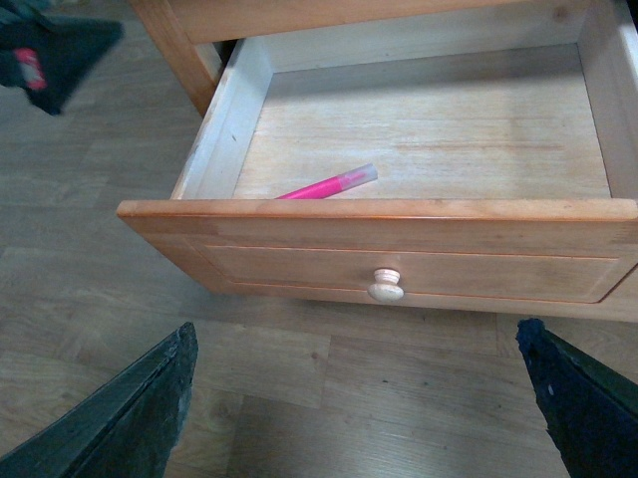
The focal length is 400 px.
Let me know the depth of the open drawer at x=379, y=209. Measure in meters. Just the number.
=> 0.223
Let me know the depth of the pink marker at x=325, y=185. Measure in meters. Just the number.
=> 0.365
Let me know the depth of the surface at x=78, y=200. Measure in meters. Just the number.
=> 0.950
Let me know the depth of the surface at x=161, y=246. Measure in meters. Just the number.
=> 0.312
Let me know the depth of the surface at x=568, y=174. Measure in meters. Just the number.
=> 0.332
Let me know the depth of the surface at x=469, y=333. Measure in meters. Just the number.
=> 0.577
